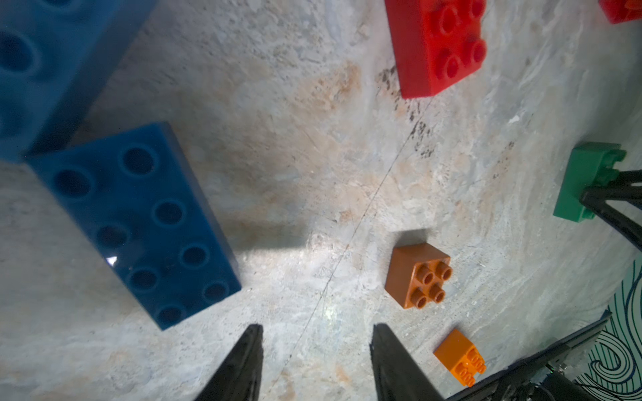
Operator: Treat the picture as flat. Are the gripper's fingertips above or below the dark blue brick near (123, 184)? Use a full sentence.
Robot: The gripper's fingertips appear below the dark blue brick near (123, 184) in the picture.
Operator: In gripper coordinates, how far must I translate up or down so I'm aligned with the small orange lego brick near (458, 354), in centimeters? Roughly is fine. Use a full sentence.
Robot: In the end effector's frame, the vertical correction needed to align with the small orange lego brick near (458, 354) is 12 cm down.
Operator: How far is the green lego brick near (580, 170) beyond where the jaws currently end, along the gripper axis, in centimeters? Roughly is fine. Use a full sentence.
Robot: Looking down the gripper's axis, the fingertips are behind the green lego brick near (580, 170) by 13 cm.
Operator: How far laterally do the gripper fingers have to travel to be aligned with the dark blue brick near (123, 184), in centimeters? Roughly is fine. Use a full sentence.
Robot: The off-center distance of the dark blue brick near (123, 184) from the gripper centerline is 6 cm left.
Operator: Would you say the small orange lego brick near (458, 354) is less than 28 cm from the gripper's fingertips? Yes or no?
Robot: Yes
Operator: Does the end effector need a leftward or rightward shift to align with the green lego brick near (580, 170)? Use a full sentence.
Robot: To grasp the green lego brick near (580, 170), the jaws have to slide right.
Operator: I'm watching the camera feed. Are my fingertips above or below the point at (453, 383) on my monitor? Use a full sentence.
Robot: In the image, the fingertips are above the point at (453, 383).
